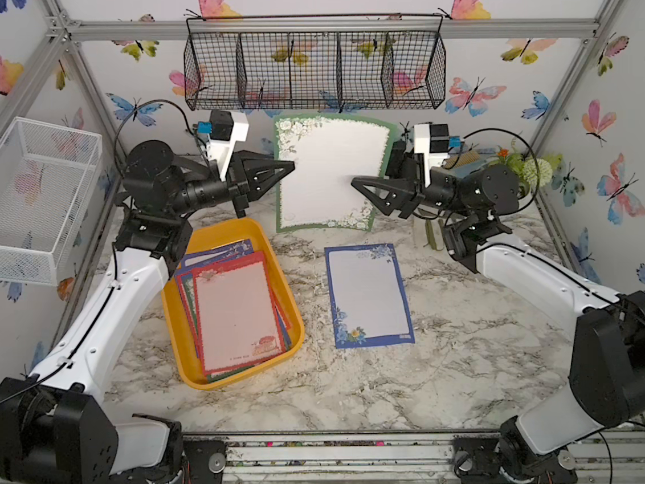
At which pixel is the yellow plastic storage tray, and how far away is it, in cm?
(245, 230), 99.3 cm
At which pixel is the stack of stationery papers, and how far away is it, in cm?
(228, 284), 97.3 cm
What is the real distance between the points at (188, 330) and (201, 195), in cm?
43.0
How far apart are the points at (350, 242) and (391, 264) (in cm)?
11.3
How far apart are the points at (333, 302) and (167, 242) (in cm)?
49.5
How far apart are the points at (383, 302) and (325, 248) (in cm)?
19.1
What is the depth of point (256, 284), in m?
0.971
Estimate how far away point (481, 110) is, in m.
1.166
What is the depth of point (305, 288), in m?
0.976
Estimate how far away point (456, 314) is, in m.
0.938
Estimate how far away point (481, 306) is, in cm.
95.0
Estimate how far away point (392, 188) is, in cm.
61.3
